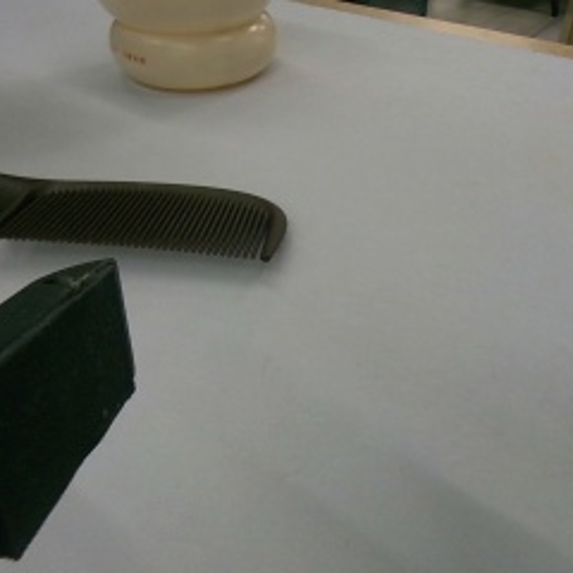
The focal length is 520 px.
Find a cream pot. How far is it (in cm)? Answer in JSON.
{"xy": [189, 39], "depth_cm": 29.1}
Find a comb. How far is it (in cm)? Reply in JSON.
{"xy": [137, 216], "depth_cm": 20.2}
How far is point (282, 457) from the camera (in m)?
0.136
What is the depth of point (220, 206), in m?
0.210
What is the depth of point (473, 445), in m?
0.139
